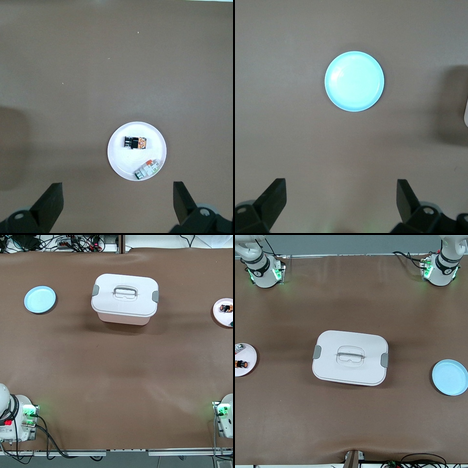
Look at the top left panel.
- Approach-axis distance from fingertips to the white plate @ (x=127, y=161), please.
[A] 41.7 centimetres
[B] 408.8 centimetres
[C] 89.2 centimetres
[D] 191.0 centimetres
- [A]
